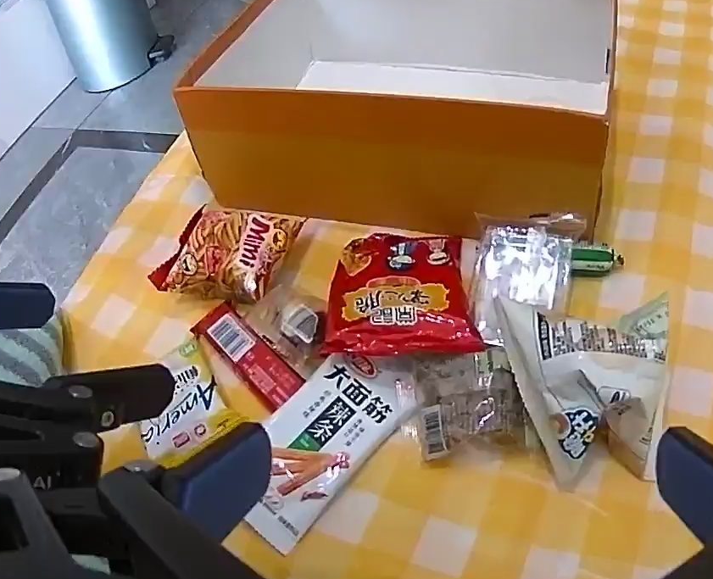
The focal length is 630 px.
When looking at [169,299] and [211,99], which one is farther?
[169,299]

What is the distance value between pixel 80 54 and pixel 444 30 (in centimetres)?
122.5

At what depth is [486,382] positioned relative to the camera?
1.075 ft

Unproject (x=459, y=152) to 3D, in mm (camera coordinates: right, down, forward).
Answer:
(61, -83, 374)

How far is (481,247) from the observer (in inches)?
15.27

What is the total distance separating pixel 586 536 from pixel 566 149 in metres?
0.216

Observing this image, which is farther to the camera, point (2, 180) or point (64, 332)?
point (2, 180)

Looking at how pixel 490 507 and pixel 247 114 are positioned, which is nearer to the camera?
pixel 490 507

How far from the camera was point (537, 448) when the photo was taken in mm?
327

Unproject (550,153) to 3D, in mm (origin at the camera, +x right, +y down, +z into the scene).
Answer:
(111, -80, 351)

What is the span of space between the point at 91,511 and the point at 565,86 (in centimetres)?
53.1

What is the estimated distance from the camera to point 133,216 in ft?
1.676

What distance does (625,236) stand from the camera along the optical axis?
0.404 m

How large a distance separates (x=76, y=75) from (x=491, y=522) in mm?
1666

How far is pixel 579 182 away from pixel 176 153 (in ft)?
1.165

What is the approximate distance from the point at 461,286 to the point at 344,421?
0.353 feet

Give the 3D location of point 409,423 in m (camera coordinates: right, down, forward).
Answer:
(0.029, 0.076, 0.353)

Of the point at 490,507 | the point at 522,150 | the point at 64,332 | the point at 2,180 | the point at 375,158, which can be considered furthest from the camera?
the point at 2,180

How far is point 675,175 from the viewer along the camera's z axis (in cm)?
43.2

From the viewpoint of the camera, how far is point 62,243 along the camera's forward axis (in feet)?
3.722

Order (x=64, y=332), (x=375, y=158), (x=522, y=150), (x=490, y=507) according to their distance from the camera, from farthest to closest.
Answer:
(x=64, y=332), (x=375, y=158), (x=522, y=150), (x=490, y=507)

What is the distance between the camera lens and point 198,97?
0.409m

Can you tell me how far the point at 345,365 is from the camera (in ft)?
1.193
